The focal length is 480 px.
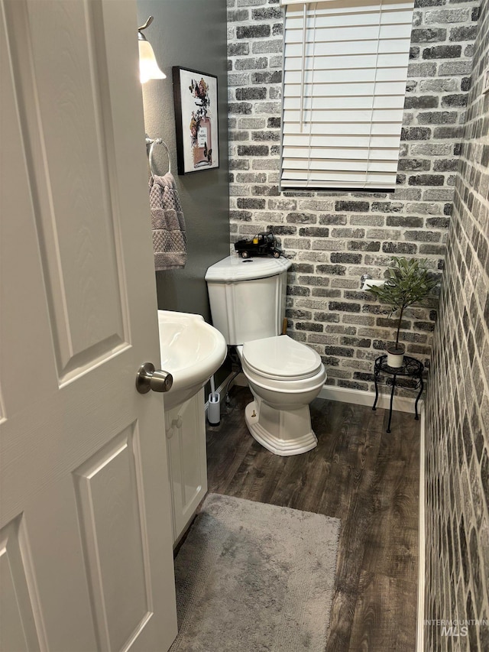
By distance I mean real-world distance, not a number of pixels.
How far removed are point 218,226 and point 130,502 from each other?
1924 mm

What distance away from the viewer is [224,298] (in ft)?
8.86

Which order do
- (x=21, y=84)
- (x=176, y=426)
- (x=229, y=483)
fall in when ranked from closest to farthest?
(x=21, y=84) → (x=176, y=426) → (x=229, y=483)

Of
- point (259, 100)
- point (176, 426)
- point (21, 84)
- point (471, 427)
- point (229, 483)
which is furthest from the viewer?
point (259, 100)

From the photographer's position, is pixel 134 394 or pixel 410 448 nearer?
pixel 134 394

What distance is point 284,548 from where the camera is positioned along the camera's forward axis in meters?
1.93

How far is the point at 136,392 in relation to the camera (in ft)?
3.67

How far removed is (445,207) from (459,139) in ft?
1.10

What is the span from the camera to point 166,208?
1.92 meters

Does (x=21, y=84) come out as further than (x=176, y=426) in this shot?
No

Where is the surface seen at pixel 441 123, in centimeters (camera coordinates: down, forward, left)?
(-102, 243, -99)

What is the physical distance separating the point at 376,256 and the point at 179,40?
59.0 inches

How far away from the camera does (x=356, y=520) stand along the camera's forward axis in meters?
2.06

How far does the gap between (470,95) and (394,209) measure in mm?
634

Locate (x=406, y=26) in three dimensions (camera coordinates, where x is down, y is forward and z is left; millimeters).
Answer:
(-1473, 2369, -798)

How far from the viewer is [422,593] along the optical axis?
166 cm

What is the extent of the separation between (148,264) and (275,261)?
5.88ft

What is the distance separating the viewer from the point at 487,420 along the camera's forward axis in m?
0.88

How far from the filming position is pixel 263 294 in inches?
107

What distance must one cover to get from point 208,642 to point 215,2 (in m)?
2.80

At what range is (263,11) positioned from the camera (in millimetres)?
2539

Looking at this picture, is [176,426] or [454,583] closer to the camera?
[454,583]

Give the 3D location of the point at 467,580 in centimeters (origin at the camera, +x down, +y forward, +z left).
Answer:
(48, 91, -42)
